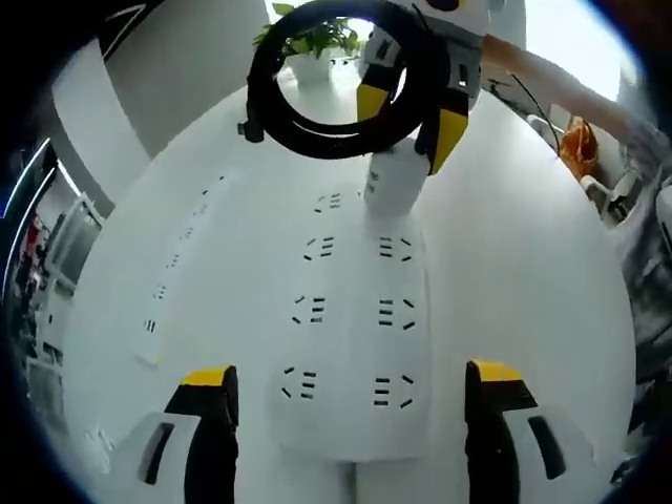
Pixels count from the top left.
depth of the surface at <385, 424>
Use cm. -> 9.6 cm
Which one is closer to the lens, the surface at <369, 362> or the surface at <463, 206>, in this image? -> the surface at <369, 362>
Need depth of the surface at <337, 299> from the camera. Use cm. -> 13.6 cm
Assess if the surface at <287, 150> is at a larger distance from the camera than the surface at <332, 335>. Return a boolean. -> true
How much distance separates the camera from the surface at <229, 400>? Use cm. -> 6.9 cm
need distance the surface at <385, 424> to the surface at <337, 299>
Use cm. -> 8.1 cm
